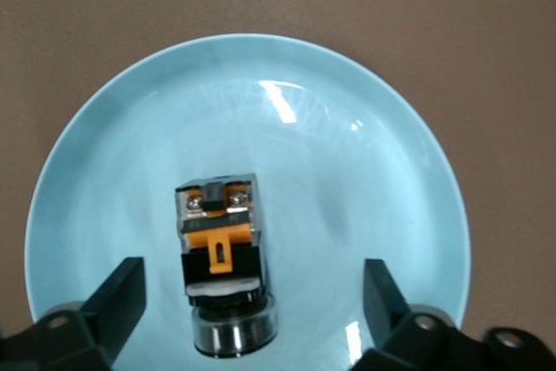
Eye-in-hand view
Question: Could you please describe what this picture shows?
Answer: A black, orange and clear electrical component with a round metallic end lies on a light blue plate, with two black gripper fingers reaching in from the bottom corners.

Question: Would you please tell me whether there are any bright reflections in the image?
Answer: Yes, some bright glare spots.

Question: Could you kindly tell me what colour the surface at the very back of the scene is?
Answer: The background surface is a plain brown.

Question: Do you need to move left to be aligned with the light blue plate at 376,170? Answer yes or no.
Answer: no

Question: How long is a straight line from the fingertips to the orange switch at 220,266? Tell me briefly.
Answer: Roughly 26mm.

